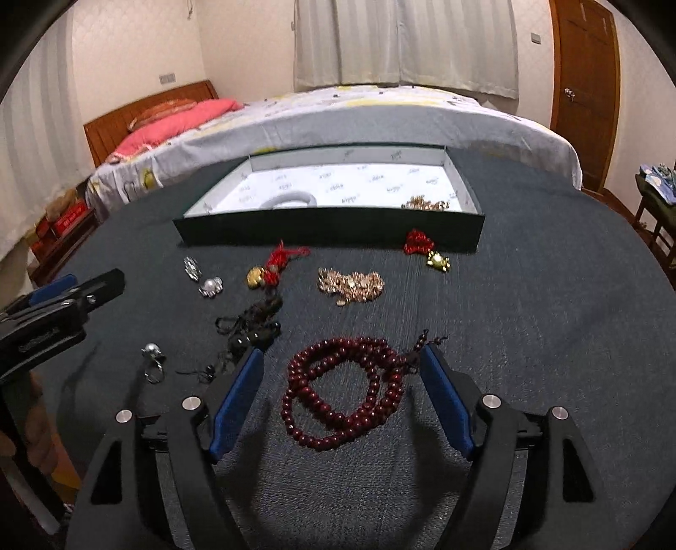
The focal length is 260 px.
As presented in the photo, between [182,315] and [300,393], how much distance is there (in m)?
0.129

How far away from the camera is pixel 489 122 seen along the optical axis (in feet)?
1.425

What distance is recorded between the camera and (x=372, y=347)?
0.146m

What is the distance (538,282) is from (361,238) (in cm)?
16.3

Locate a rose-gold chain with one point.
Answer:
[351, 284]

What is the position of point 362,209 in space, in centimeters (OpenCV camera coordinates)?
(1.7, -6.0, 20.4)

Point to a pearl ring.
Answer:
(152, 360)

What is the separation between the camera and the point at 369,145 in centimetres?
35.0

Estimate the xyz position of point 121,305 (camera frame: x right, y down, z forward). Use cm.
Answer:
(-24.1, 2.3, 20.7)

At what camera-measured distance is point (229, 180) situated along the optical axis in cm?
34.9

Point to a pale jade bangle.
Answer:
(292,198)

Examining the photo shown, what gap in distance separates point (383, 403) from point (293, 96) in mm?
1777

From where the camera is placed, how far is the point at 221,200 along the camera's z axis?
1.105ft

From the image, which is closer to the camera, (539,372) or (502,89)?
(539,372)

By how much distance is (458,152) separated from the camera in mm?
445

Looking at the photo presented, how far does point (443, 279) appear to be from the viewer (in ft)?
0.617

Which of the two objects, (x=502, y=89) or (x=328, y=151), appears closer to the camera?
(x=328, y=151)

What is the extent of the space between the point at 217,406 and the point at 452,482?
0.370ft

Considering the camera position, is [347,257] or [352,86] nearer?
[347,257]

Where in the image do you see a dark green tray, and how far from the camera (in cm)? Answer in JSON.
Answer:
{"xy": [330, 230], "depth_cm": 22.6}

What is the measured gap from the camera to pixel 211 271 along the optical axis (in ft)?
0.739
